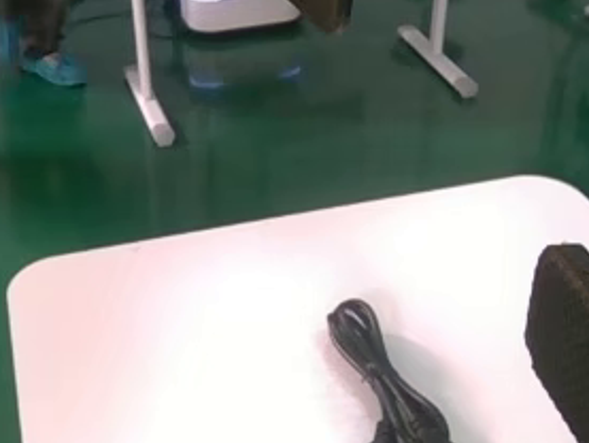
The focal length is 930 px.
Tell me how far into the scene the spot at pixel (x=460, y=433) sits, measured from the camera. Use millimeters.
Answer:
745 millimeters
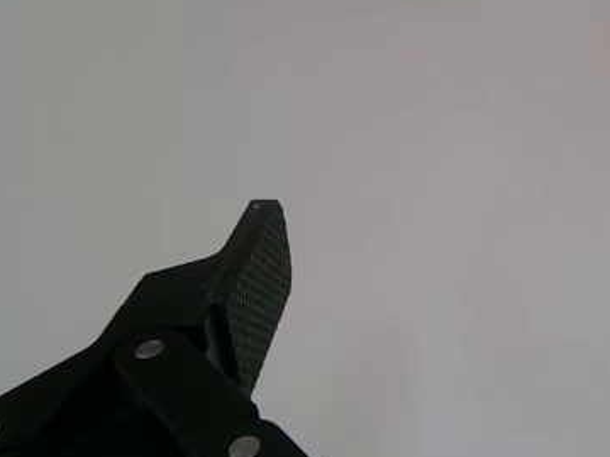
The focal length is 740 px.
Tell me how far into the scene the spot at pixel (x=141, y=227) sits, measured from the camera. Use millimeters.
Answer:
324 millimeters
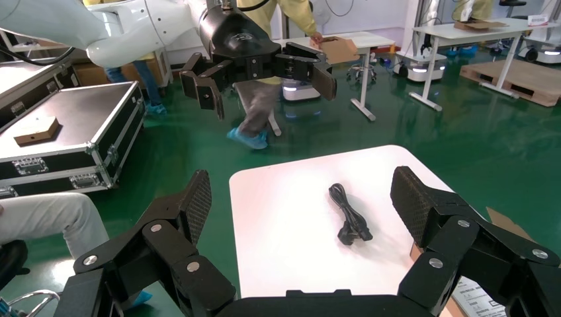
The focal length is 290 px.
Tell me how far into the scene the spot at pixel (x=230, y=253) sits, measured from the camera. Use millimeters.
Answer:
1603 millimeters
